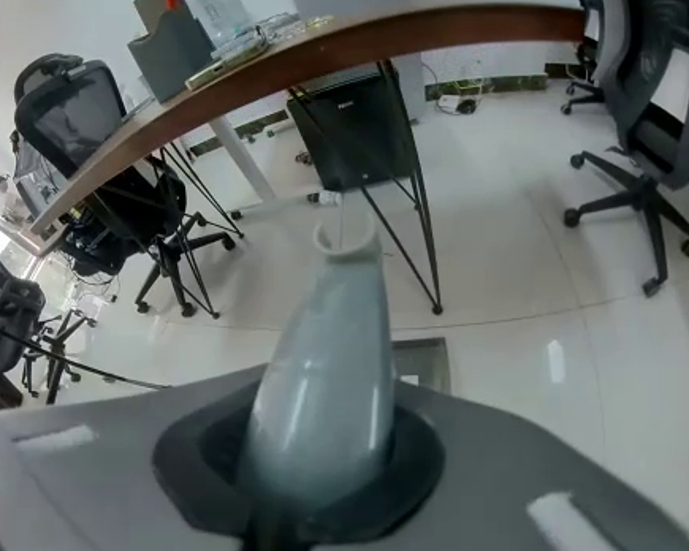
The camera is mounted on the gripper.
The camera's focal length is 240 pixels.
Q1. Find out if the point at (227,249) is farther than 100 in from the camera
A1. no

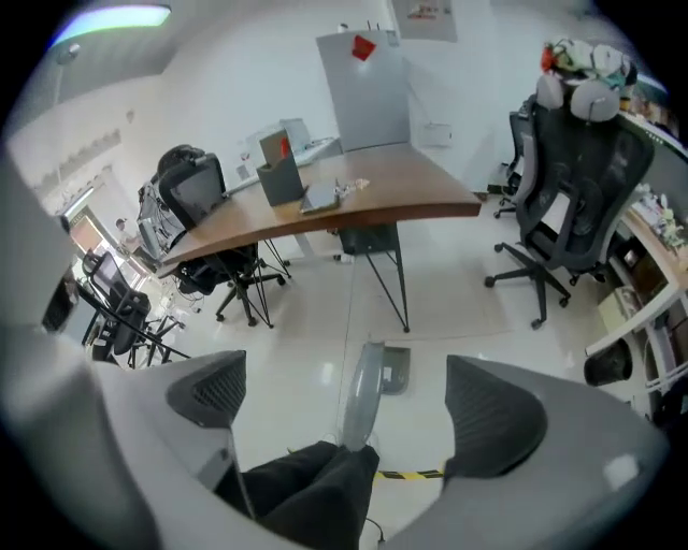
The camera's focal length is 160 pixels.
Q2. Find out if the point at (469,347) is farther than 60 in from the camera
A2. no

